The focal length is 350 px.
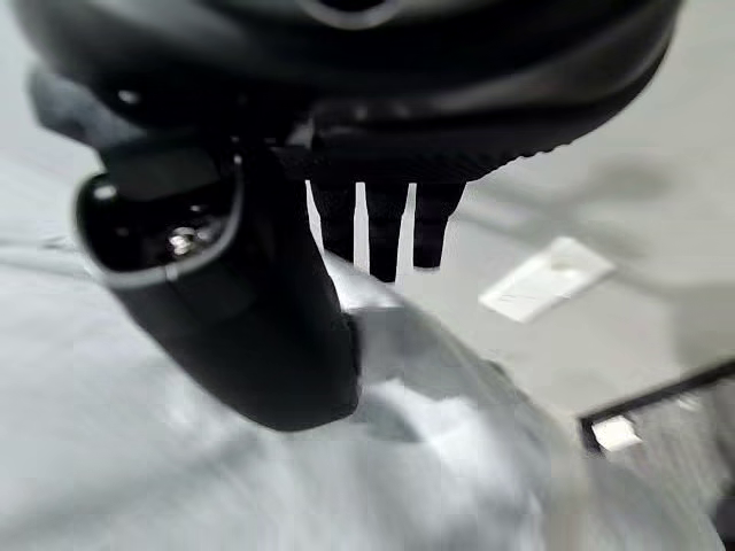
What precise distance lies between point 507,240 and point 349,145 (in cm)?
35.3

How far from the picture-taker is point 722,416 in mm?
477

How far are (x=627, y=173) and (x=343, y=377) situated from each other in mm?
324

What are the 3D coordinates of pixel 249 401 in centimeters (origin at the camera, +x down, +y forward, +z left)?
(2.8, 8.5, 2.9)

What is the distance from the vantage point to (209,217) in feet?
0.200

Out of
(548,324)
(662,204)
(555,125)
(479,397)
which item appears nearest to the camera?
(555,125)

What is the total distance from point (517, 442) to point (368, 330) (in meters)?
0.070

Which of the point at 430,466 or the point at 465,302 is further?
the point at 465,302

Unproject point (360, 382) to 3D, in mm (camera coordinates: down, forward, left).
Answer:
(30, 109, 2)

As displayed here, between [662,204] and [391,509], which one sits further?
[662,204]

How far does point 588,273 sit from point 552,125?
1.253ft

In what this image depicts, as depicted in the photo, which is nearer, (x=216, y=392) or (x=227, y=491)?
(x=216, y=392)

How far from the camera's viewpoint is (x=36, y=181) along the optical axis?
458 mm

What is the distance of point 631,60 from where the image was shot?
0.058 meters

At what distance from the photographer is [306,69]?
0.161 ft

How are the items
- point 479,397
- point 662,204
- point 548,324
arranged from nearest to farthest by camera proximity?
point 479,397, point 662,204, point 548,324

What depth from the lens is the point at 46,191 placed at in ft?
1.498

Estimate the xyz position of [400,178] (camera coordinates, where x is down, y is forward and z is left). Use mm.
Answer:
(-25, 79, -8)

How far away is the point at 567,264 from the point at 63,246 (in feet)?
1.430

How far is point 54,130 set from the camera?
0.052 metres

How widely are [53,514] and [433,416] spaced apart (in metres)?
0.132

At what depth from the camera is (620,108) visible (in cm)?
6.7

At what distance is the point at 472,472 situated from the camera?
4.82 inches
